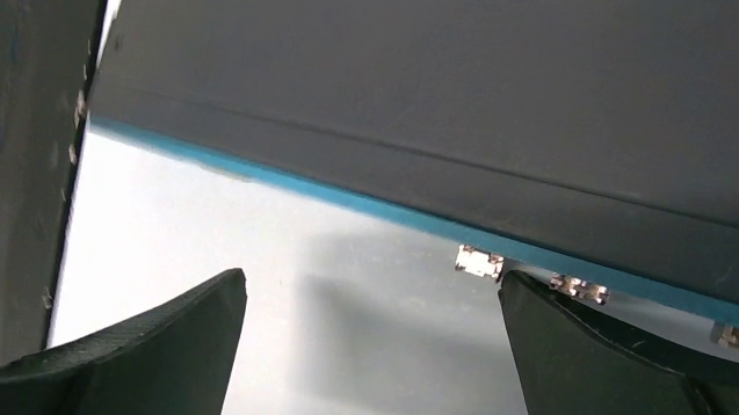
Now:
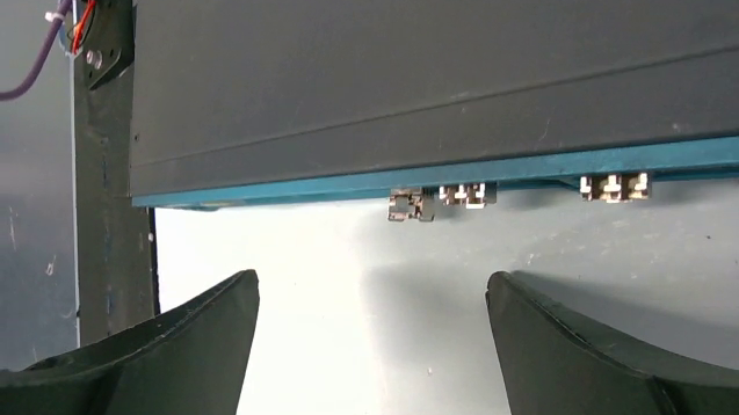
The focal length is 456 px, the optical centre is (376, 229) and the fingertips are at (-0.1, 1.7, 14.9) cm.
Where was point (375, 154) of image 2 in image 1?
[498, 213]
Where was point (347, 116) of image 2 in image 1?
[472, 153]
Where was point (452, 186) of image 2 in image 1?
[578, 278]
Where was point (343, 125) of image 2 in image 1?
[461, 161]
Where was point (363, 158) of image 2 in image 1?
[480, 210]
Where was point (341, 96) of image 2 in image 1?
[470, 127]
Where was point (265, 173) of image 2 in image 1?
[326, 172]
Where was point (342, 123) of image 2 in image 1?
[461, 158]
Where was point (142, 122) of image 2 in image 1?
[129, 27]
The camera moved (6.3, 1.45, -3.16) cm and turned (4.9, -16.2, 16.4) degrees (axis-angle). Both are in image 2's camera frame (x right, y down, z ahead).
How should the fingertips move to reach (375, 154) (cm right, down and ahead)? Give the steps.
Match in image 1: (498, 213)
Lens distortion: small
Corrected for the turn = (498, 213) rotated by (-4.9, 16.2, -16.4) degrees = (644, 194)
Parallax in x = 644 − 375 = 269 px
Pixels from centre = 644 − 376 = 268 px
Depth = (focal length × move right − pixels from centre × move ahead) ÷ parallax = (456 × 6.3 − 268 × (-3.16)) ÷ 269 = (2872.8 − (-846.88)) ÷ 269 = 3719.68 ÷ 269 = 13.8 cm
Right of the camera = (x − centre x) × depth ÷ focal length = (375 − 376) × 13.8 ÷ 456 = 0.0 cm
Down from the camera = (y − centre y) × depth ÷ focal length = (154 − 229) × 13.8 ÷ 456 = -2.3 cm
From the fingertips = (right, down, depth) − fingertips = (0.0, -2.3, 13.8) − (-0.1, 1.7, 14.9) = (0.1, -4.0, -1.1) cm
Between the fingers? no
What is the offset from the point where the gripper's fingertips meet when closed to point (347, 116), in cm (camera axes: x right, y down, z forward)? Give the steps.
Match in image 1: (472, 153)
Lens distortion: small
Corrected for the turn = (472, 153) rotated by (-4.9, 16.2, -16.4) degrees = (592, 141)
Parallax in x = 592 − 347 = 245 px
Pixels from centre = 592 − 376 = 216 px
Depth = (focal length × move right − pixels from centre × move ahead) ÷ parallax = (456 × 6.3 − 216 × (-3.16)) ÷ 245 = (2872.8 − (-682.56)) ÷ 245 = 3555.36 ÷ 245 = 14.5 cm
Right of the camera = (x − centre x) × depth ÷ focal length = (347 − 376) × 14.5 ÷ 456 = -0.9 cm
Down from the camera = (y − centre y) × depth ÷ focal length = (116 − 229) × 14.5 ÷ 456 = -3.6 cm
From the fingertips = (right, down, depth) − fingertips = (-0.9, -3.6, 14.5) − (-0.1, 1.7, 14.9) = (-0.8, -5.3, -0.4) cm
Between the fingers? no
